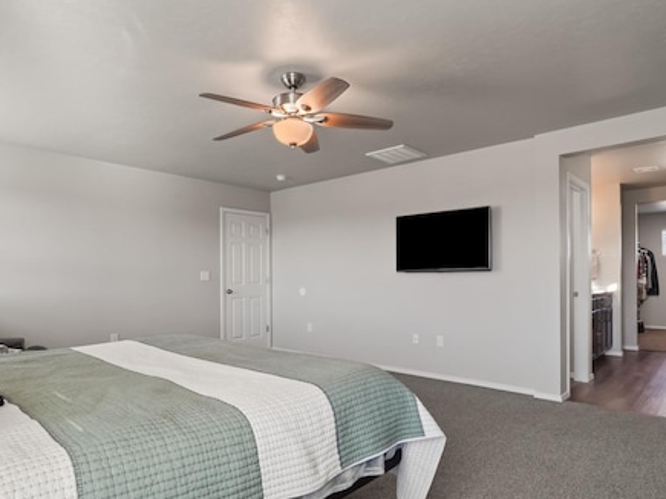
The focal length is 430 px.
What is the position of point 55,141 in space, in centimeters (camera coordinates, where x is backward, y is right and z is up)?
(-401, -262, 101)

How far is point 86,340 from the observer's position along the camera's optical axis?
176 inches

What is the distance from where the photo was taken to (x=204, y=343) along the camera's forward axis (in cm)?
279

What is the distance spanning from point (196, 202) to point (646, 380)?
5563 mm

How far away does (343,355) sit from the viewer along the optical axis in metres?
5.60

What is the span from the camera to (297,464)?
4.80ft

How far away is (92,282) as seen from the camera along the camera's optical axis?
4575mm

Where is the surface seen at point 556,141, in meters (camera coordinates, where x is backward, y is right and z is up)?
(-3.95, 2.00, 0.96)

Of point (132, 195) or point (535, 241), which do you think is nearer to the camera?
point (535, 241)

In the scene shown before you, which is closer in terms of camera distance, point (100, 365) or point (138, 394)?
point (138, 394)

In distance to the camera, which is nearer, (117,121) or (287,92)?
(287,92)

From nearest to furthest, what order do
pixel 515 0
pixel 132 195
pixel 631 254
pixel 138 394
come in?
pixel 138 394 → pixel 515 0 → pixel 132 195 → pixel 631 254

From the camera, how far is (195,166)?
4.95 meters

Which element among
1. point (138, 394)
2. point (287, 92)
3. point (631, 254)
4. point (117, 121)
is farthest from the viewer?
point (631, 254)

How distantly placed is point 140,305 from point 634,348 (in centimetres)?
692

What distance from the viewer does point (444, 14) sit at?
2.18m

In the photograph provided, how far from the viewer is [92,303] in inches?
179

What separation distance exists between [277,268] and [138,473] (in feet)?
17.4

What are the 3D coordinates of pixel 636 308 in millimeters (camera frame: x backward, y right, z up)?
(-6366, 4430, -878)

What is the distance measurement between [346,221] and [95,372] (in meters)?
3.98

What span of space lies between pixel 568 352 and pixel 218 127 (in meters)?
3.87

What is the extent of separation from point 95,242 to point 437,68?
3890 mm

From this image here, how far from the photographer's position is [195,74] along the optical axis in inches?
108
